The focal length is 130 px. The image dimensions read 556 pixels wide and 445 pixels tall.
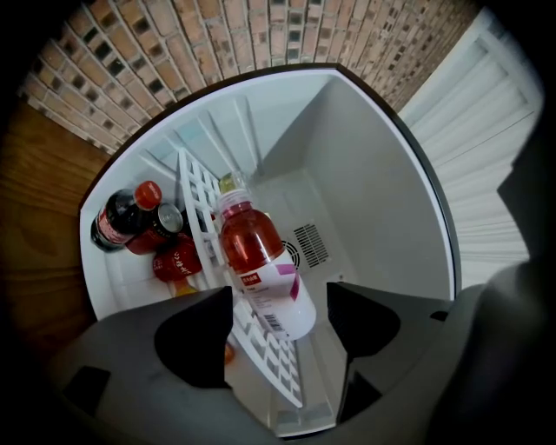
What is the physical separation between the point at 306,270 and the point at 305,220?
110 mm

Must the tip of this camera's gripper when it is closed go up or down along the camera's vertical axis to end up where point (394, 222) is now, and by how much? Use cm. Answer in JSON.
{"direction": "up", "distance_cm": 5.0}

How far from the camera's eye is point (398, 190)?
106 mm

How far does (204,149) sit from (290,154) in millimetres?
151

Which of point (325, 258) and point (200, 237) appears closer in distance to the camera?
point (200, 237)

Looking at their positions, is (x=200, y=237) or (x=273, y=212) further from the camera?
(x=273, y=212)

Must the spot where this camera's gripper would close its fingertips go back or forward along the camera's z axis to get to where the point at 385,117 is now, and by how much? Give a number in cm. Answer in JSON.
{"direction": "back", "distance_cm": 2.1}

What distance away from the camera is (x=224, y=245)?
138 millimetres

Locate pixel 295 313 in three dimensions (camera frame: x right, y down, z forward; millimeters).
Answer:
(17, 101, 122)

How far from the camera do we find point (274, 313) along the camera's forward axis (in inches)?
4.76

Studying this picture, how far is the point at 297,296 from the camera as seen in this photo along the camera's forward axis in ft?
0.42

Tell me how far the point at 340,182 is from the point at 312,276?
19.9 cm

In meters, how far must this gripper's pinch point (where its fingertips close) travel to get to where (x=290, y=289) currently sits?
0.03

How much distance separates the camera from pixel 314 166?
252mm

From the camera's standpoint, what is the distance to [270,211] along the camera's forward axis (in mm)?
291

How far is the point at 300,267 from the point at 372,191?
201 mm

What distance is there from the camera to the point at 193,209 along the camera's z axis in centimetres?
11.0

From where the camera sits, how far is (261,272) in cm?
12.3

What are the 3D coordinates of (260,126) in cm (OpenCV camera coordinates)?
(-2.6, -12.1, 14.9)

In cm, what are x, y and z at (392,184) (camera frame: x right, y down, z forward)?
(11.7, -3.6, 11.0)

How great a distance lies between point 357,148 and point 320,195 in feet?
0.52

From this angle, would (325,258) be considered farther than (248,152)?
Yes

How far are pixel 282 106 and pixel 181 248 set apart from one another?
0.28 metres

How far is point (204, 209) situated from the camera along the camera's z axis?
138 mm

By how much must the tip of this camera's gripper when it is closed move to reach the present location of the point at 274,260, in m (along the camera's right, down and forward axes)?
(-0.013, -0.012, 0.019)

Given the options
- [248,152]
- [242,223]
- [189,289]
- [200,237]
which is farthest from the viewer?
[189,289]

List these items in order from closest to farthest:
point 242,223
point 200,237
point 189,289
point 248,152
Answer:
point 200,237 < point 242,223 < point 248,152 < point 189,289
